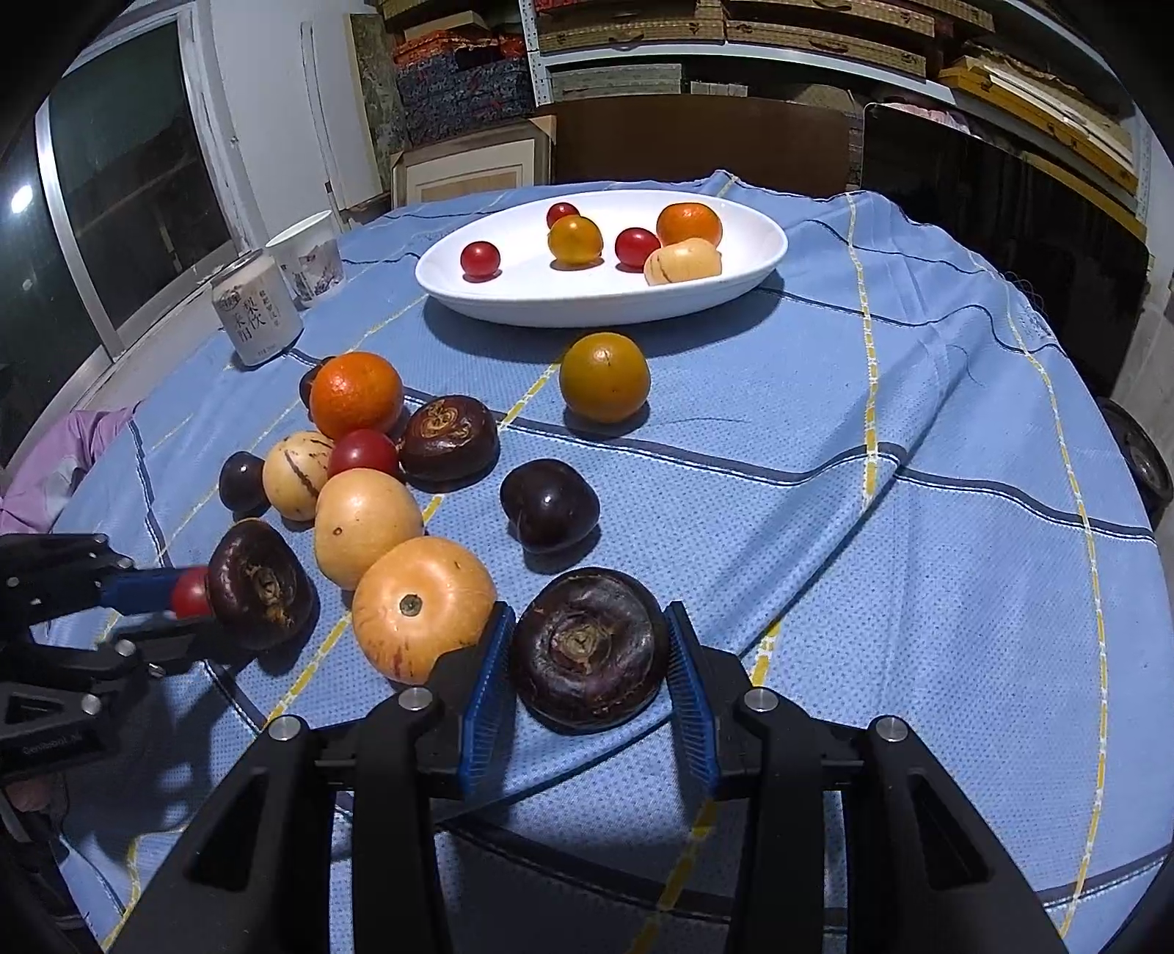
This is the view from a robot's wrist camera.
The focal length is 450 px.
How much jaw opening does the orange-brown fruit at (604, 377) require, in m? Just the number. 0.036
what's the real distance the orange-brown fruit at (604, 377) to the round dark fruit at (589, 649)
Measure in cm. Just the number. 10.4
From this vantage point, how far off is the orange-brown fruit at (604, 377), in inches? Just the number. 6.6
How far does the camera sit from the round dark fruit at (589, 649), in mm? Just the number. 105
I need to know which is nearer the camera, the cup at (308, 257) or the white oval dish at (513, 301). white oval dish
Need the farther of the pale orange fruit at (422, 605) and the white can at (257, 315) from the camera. white can
